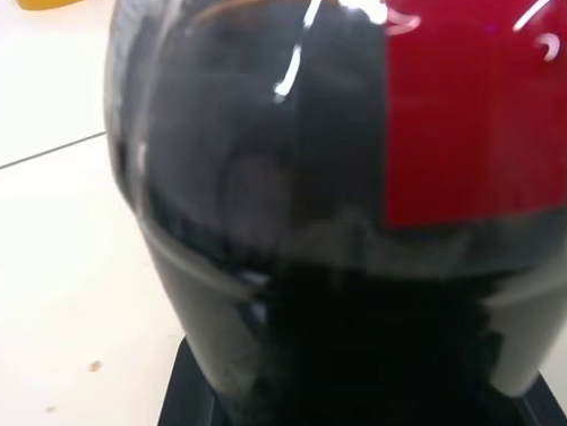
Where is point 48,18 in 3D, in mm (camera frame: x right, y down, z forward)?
(-217, -180, 411)

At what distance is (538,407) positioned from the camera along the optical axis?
0.063 m

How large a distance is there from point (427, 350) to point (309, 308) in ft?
0.081

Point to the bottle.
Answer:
[385, 213]

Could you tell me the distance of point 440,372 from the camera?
7.2 centimetres

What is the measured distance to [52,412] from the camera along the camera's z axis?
0.143m

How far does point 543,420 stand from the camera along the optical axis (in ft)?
0.202

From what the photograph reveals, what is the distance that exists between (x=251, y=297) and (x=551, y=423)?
58mm

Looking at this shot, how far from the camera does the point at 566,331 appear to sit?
137 mm

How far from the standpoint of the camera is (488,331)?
0.341 ft

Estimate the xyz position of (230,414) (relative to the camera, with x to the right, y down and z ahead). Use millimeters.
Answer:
(-7, 28, 64)

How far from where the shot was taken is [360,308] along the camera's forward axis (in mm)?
95

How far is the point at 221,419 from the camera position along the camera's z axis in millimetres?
62
